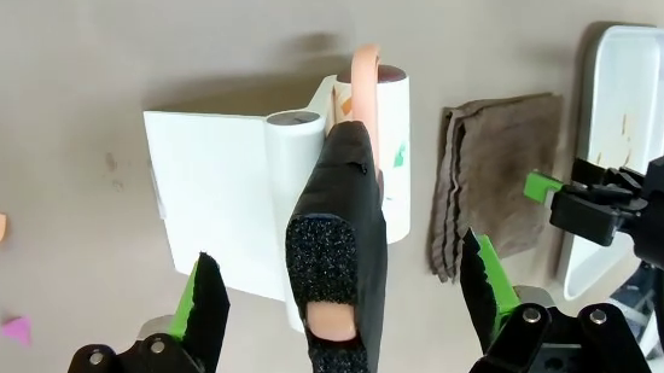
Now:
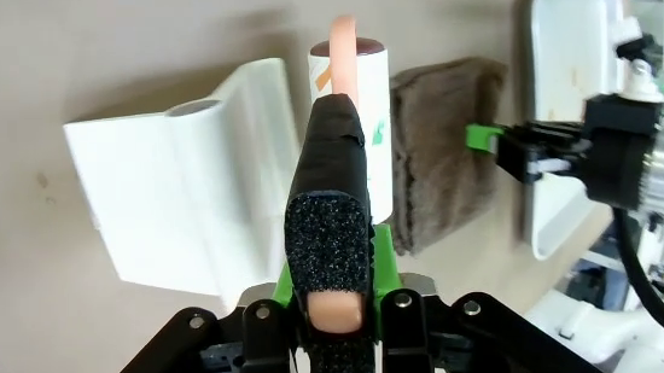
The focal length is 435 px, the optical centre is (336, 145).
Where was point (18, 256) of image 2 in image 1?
[74, 235]
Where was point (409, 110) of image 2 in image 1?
[471, 141]
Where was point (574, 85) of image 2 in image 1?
[623, 133]
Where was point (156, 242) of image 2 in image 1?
[222, 240]
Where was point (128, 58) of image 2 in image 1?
[215, 56]
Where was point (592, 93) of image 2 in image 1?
[638, 142]
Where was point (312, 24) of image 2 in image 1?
[393, 46]
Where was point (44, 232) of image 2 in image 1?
[105, 214]
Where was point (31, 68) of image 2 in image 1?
[117, 52]
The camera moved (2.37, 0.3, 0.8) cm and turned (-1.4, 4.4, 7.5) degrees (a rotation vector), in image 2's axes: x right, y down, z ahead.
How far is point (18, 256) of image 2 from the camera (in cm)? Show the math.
Match in image 1: (74, 235)
Lens distortion: too large to triangulate
Estimated depth ≈ 20.3 cm
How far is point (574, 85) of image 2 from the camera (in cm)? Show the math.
Match in image 1: (623, 133)
Lens distortion: too large to triangulate
Estimated depth ≈ 56.1 cm
